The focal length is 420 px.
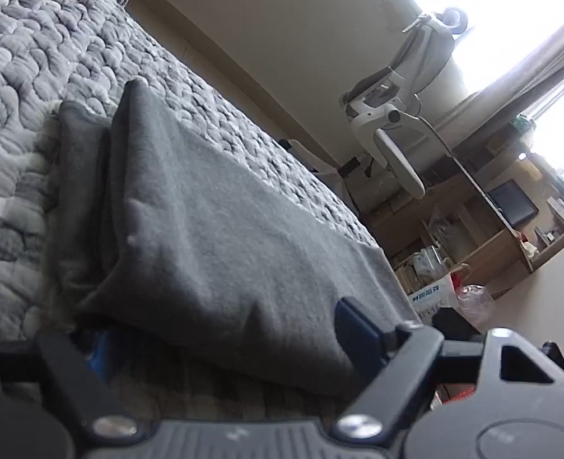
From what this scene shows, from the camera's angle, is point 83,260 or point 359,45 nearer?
point 83,260

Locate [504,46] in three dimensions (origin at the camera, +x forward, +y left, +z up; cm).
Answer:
(224.9, -148.0, 114.2)

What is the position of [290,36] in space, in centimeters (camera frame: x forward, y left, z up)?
(206.9, -6.3, 102.6)

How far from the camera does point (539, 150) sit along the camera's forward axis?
232.1 centimetres

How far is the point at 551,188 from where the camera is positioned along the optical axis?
6.911 ft

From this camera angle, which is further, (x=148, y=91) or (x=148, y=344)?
(x=148, y=91)

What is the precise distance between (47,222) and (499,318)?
2.16 metres

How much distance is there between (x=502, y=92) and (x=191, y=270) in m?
2.60

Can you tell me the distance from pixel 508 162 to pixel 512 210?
1.336 feet

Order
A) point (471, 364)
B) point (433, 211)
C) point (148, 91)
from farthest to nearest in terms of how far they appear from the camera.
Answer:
point (433, 211), point (148, 91), point (471, 364)

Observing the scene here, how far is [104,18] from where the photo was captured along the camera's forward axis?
280mm

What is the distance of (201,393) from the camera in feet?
0.52

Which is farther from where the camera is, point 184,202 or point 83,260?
point 184,202

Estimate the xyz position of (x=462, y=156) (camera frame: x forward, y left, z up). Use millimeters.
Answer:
(2465, -1157, 445)

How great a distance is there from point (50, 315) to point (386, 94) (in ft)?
5.83

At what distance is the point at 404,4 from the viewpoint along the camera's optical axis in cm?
204.1

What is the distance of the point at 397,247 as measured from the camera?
99.23 inches

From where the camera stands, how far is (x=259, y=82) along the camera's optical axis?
2198mm

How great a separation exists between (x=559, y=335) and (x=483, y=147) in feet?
4.58

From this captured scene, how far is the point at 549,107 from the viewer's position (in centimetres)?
241.0

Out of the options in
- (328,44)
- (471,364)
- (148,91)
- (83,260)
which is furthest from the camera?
(328,44)

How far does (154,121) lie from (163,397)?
0.12 m

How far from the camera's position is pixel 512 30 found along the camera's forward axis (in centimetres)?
220.0
